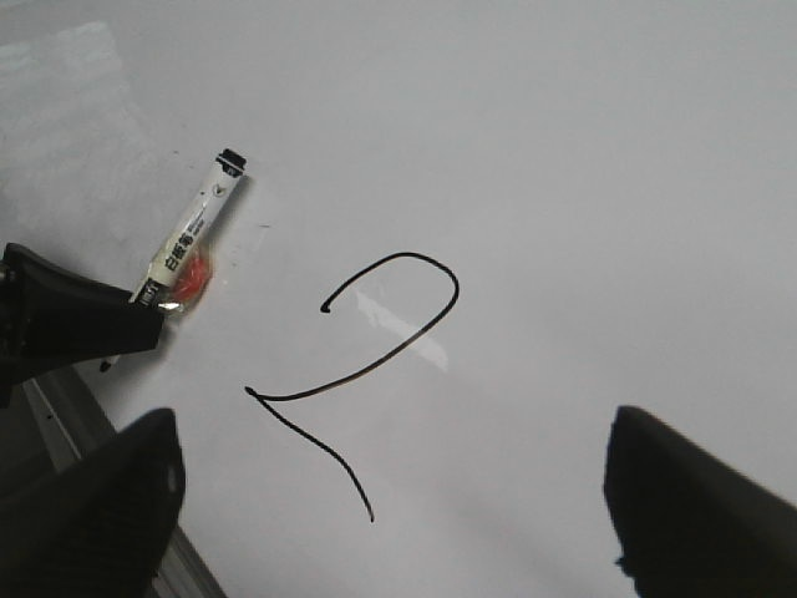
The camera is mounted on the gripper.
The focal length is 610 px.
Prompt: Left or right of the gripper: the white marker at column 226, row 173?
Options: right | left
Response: left

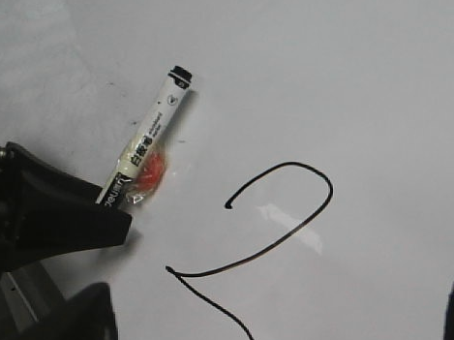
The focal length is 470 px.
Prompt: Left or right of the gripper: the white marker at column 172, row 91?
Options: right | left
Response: left

